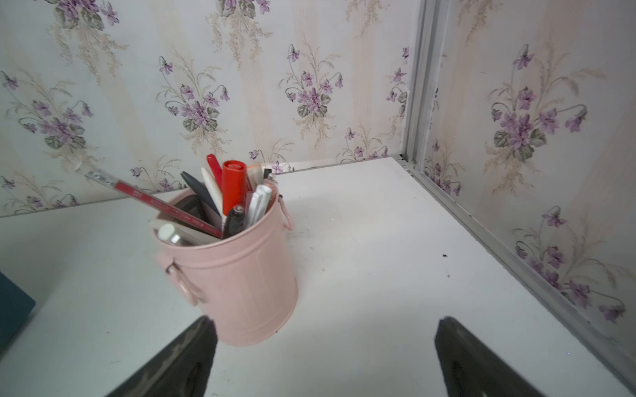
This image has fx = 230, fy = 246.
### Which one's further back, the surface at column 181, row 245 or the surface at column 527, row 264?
The surface at column 527, row 264

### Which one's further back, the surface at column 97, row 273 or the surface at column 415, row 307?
The surface at column 97, row 273

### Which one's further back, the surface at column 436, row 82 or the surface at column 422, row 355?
The surface at column 436, row 82

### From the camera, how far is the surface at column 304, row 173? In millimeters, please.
465 mm

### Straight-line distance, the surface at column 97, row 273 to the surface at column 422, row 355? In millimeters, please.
379 mm

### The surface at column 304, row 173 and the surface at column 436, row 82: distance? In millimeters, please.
294 mm

